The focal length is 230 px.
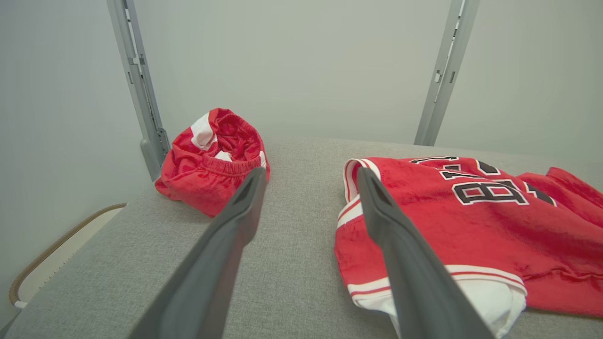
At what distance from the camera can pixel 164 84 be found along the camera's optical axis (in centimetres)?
82.0

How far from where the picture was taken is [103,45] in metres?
0.581

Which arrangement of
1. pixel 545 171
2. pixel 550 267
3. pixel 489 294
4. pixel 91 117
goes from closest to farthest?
pixel 489 294 < pixel 550 267 < pixel 545 171 < pixel 91 117

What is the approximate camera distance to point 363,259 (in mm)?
222

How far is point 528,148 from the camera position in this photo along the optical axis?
2.556 ft

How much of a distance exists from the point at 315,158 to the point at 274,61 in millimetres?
466

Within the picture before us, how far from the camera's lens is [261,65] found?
756 mm

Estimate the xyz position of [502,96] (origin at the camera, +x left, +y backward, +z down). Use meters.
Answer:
(-0.651, -0.718, -0.215)

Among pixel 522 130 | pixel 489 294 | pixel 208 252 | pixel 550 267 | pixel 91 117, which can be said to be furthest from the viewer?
pixel 522 130

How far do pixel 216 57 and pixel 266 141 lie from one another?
44.3 cm

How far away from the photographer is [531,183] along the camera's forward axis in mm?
299

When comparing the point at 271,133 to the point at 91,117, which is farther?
the point at 271,133

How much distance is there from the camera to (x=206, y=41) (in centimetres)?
73.8

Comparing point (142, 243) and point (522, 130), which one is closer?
point (142, 243)

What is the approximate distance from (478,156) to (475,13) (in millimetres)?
459

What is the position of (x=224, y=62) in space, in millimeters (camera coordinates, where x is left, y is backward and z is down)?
(255, -764, -337)

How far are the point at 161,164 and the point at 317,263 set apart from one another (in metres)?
0.814

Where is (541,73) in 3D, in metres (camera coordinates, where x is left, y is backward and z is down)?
(-0.744, -0.669, -0.279)

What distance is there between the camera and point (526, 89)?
0.697 metres

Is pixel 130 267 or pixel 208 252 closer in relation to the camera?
pixel 208 252

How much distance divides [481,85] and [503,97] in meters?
0.088

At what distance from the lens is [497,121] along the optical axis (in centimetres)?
75.6

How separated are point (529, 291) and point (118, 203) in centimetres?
90.3
